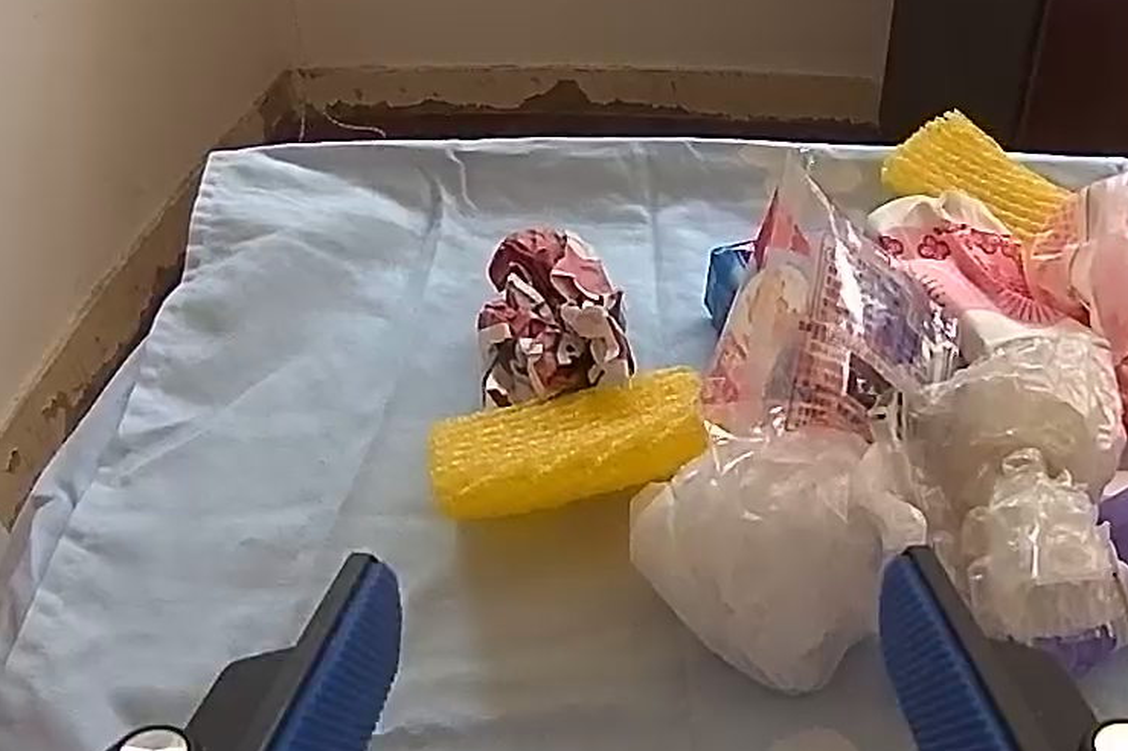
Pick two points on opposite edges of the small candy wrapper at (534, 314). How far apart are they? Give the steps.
True size ≈ 4.5 cm
Edge pixels: (478, 324), (622, 299)
Size in pixels = √((622 - 478)² + (324 - 299)²) = 146 px
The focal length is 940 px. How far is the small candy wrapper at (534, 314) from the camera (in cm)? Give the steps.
Depth = focal length · true size / size in pixels = 940 · 4.5 / 146 = 29.0 cm
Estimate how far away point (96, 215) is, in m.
0.986
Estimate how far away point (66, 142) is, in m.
0.907
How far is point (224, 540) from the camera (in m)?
0.247
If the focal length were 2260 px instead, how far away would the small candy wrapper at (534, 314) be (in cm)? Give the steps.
Depth = focal length · true size / size in pixels = 2260 · 4.5 / 146 = 69.7 cm
